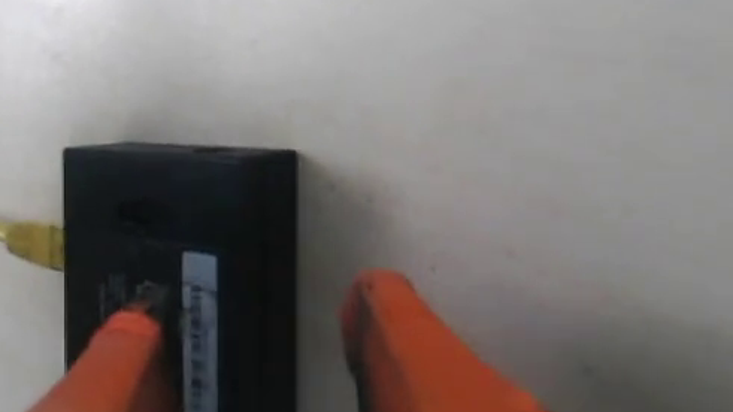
Measured from the camera, the black network box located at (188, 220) is 0.159 metres away.
In the wrist camera view, aligning the jaws with the black network box takes a move of 0.017 metres to the left and 0.002 metres up.
